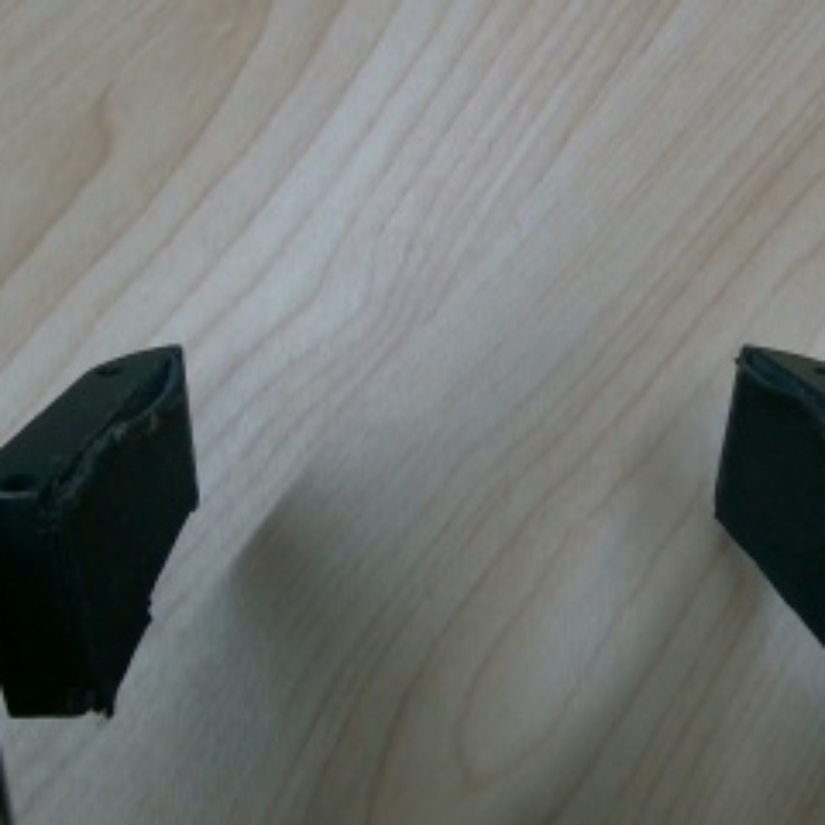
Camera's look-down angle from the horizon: 68°
